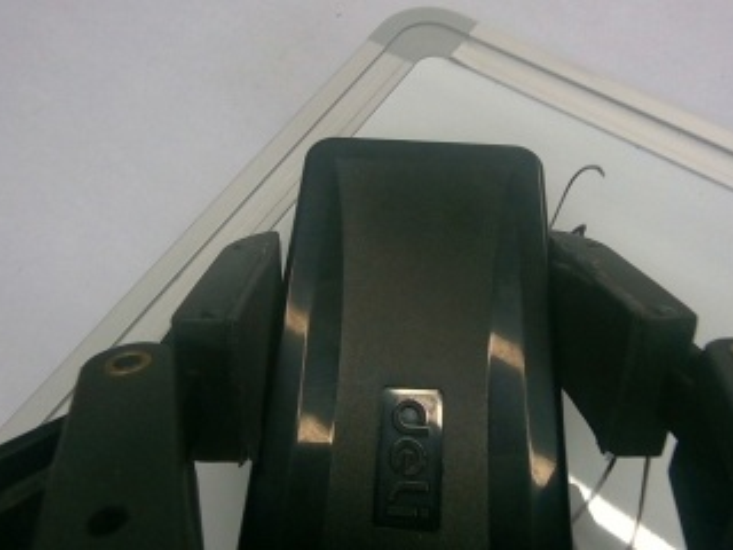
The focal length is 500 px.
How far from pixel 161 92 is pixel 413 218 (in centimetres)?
11.6

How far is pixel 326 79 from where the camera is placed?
0.165 m

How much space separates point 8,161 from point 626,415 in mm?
181

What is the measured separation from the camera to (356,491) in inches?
2.87

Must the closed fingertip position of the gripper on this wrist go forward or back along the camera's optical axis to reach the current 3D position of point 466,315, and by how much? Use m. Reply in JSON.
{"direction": "back", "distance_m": 0.027}

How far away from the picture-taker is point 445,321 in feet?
0.277

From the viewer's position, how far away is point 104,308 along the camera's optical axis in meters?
0.134

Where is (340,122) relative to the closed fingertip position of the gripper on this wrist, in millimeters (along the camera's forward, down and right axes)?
(32, -50, -18)

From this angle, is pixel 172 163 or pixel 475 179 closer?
pixel 475 179

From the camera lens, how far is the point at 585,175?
0.466ft

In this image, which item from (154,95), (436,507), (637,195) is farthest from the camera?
(154,95)

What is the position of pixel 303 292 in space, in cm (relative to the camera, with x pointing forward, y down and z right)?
(8.9, 0.3, -1.1)

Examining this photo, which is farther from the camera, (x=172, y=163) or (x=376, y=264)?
(x=172, y=163)

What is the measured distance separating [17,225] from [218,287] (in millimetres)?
105

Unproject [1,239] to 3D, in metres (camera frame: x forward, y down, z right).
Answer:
(0.144, -0.010, -0.105)

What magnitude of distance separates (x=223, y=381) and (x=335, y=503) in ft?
0.079

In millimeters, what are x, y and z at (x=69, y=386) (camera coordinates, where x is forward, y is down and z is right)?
(124, 28, -74)

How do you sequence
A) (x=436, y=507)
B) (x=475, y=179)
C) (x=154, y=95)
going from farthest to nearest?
1. (x=154, y=95)
2. (x=475, y=179)
3. (x=436, y=507)

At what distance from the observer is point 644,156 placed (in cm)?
14.5

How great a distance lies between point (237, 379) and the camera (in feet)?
0.231

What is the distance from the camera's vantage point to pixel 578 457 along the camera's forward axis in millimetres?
109

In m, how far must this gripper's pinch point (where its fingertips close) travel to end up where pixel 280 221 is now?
0.047

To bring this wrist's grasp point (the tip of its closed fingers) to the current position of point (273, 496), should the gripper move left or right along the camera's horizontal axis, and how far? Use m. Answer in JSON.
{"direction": "left", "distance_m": 0.025}

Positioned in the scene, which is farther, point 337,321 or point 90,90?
point 90,90

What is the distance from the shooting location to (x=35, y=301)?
135 millimetres

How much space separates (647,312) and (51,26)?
21.4 centimetres

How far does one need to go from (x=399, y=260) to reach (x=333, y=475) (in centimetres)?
3.8
